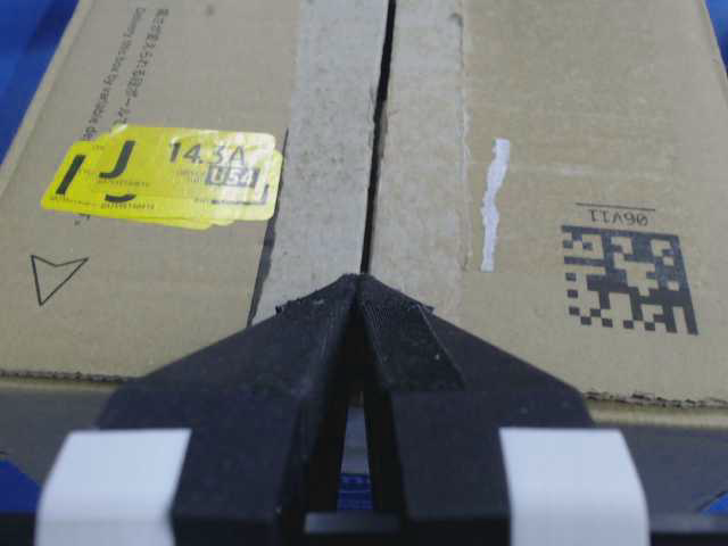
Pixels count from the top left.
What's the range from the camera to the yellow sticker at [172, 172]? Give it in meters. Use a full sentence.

From where the picture was taken, the yellow sticker at [172, 172] is about 0.198 m away.

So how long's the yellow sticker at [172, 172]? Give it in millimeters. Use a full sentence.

Measured along its longest side, the yellow sticker at [172, 172] is about 61 mm.

